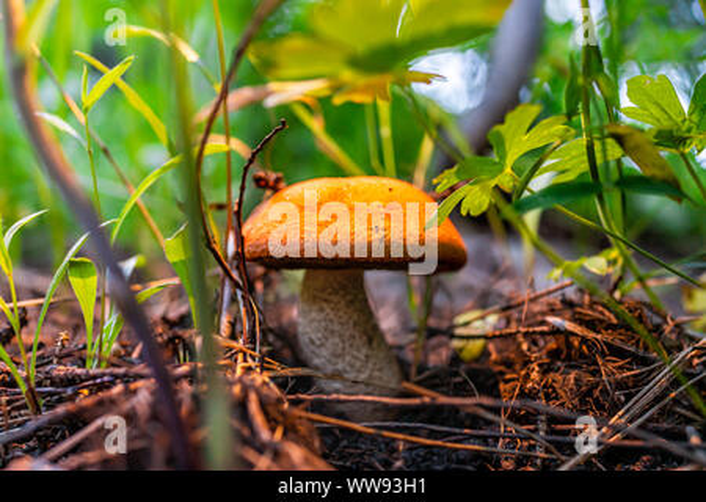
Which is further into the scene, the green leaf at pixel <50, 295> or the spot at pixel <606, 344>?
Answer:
the spot at pixel <606, 344>
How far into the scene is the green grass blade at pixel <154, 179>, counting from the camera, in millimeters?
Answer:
189 mm
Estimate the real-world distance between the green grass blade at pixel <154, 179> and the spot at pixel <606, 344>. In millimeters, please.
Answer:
181 mm
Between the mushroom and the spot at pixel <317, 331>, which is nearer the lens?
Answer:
the mushroom
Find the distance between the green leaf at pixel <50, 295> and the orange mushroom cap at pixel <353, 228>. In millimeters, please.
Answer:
106 mm
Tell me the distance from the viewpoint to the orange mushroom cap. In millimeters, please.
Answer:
198 mm
